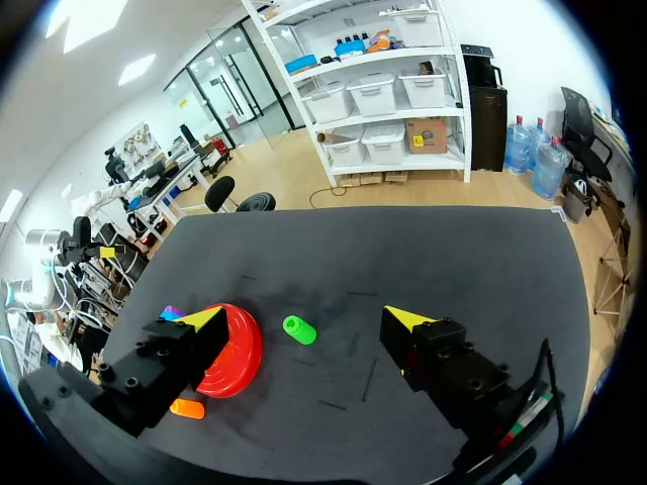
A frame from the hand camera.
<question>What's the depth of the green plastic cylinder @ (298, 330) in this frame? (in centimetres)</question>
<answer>Looks like 24.1 centimetres.</answer>
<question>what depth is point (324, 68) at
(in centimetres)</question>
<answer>Somewhere near 98.9 centimetres.</answer>
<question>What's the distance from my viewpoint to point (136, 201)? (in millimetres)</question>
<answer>Somewhere near 1699 millimetres.</answer>
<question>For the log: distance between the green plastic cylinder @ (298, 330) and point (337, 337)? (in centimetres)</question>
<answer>Looks like 5.7 centimetres.</answer>
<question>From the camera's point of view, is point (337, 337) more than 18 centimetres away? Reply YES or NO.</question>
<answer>YES</answer>
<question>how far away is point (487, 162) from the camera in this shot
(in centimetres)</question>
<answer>Roughly 112.2 centimetres from the viewpoint.</answer>
